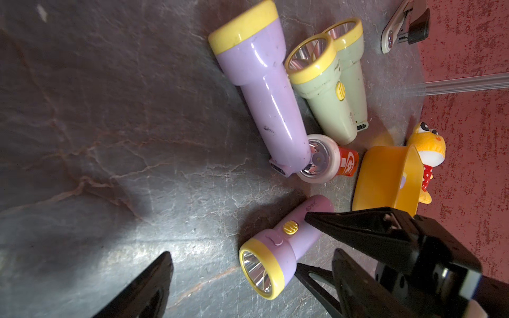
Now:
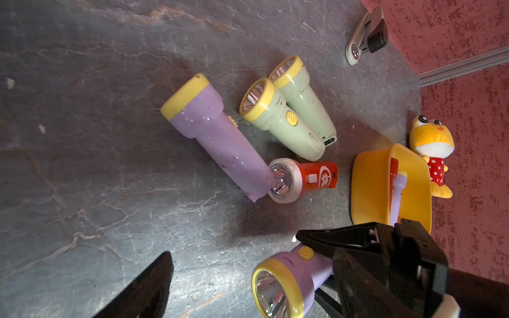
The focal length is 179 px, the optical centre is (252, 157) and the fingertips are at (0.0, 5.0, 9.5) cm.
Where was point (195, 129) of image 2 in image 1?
[251, 73]
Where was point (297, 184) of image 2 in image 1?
[335, 166]
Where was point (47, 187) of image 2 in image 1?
[46, 104]
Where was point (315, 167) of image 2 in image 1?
[345, 151]
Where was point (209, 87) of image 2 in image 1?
[277, 22]
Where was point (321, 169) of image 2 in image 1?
[349, 155]
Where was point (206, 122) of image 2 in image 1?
[263, 68]
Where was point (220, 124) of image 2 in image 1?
[279, 75]
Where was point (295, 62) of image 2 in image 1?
[356, 26]
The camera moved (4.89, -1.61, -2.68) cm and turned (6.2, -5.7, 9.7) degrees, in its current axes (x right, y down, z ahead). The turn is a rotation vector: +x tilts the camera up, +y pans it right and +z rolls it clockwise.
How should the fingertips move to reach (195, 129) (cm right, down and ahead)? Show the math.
Match in image 1: (251, 73)
Lens distortion: small
Corrected for the turn = (251, 73) rotated by (-6.2, 5.7, -9.7) degrees = (256, 95)
Disparity in x = 256 - 195 = 61 px
Pixels from centre = 256 - 252 = 4 px
Depth = (focal length × move right - pixels from centre × move ahead) / disparity = (179 × 4.89 - 4 × (-2.68)) / 61 = (875.31 - (-10.72)) / 61 = 886.03 / 61 = 14.5 cm
Right of the camera ≈ -4.6 cm
Down from the camera ≈ -2.1 cm
Offset = (right, down, depth) - fingertips = (-4.6, -2.1, 14.5) - (0.0, 5.0, 9.5) = (-4.6, -7.1, 5.0) cm
Would the fingertips close on that exact spot? no
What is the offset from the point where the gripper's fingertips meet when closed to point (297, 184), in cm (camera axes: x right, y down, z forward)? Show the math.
Match in image 1: (335, 166)
Lens distortion: small
Corrected for the turn = (335, 166) rotated by (-6.2, 5.7, -9.7) degrees = (360, 170)
Disparity in x = 360 - 297 = 63 px
Pixels from centre = 360 - 252 = 108 px
Depth = (focal length × move right - pixels from centre × move ahead) / disparity = (179 × 4.89 - 108 × (-2.68)) / 63 = (875.31 - (-289.44)) / 63 = 1164.75 / 63 = 18.5 cm
Right of the camera ≈ 4.7 cm
Down from the camera ≈ 2.6 cm
Offset = (right, down, depth) - fingertips = (4.7, 2.6, 18.5) - (0.0, 5.0, 9.5) = (4.7, -2.4, 9.0) cm
Would the fingertips close on that exact spot? no
